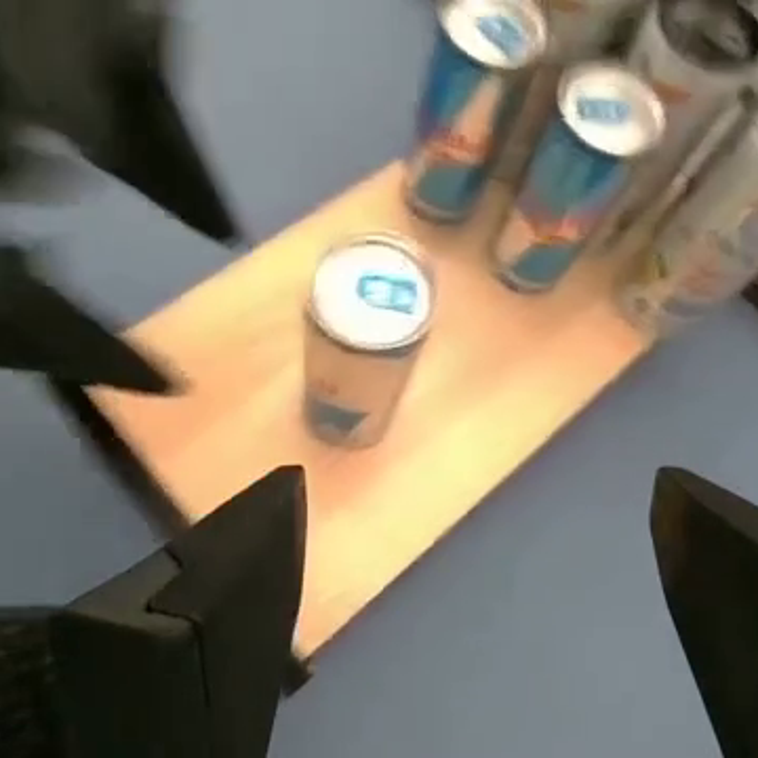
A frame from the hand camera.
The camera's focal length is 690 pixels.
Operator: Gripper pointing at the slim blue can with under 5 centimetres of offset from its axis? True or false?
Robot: True
